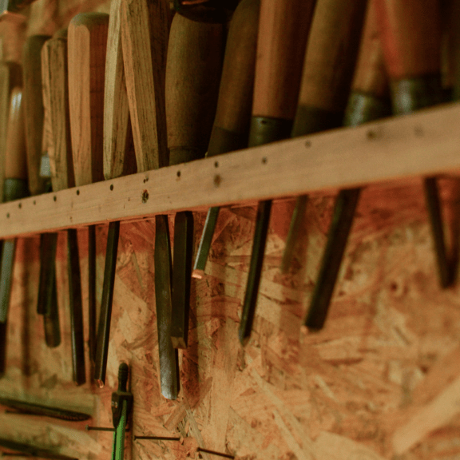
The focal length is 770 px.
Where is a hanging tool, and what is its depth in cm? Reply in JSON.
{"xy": [85, 157], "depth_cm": 55.8}
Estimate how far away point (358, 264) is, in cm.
43.8
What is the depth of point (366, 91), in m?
0.397
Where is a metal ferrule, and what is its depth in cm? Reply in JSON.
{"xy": [416, 93], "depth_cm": 37.7}
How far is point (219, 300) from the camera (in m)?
0.507
